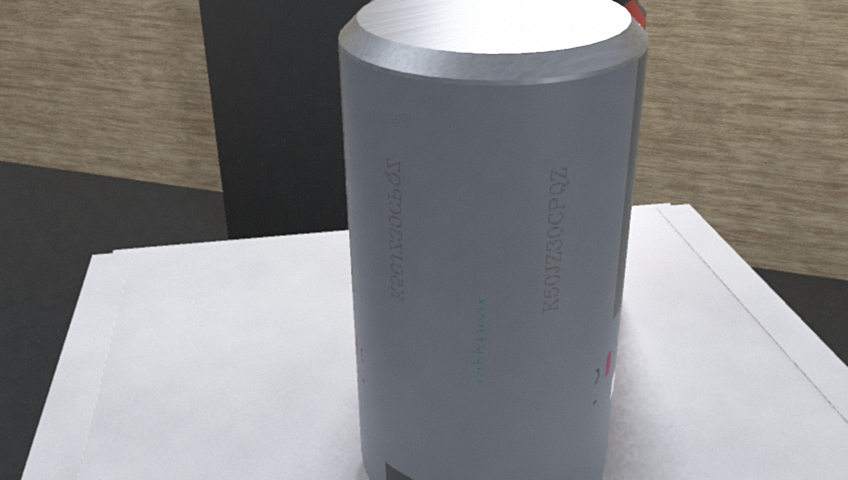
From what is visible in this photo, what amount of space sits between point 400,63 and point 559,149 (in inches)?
1.37

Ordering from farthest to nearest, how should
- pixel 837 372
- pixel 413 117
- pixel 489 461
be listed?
pixel 837 372, pixel 489 461, pixel 413 117

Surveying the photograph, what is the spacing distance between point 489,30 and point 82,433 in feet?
0.549

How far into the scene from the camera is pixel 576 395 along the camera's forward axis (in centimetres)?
21.2

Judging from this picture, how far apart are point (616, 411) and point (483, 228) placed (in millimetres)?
111

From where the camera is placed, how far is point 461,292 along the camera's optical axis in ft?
0.632

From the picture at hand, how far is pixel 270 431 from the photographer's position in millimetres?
265

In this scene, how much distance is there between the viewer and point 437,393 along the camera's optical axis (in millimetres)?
207

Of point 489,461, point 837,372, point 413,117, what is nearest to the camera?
point 413,117

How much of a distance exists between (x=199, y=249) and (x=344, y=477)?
14.6 centimetres

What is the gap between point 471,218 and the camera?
0.184 meters

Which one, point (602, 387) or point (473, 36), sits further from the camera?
point (602, 387)

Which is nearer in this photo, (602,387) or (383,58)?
(383,58)

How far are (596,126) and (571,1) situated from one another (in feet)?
0.132

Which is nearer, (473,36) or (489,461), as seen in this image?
(473,36)

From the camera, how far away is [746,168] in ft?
9.150

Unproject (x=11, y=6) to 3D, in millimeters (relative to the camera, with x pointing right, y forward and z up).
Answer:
(-1515, 3402, 858)

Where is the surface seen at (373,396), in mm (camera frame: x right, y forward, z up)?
(-12, 223, -38)

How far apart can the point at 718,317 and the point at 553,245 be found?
149mm

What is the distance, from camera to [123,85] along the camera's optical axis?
3398mm

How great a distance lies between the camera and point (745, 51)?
263.9 centimetres

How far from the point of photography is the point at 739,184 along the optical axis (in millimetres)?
2818

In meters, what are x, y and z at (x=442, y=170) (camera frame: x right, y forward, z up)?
(0.004, 0.181, 0.014)
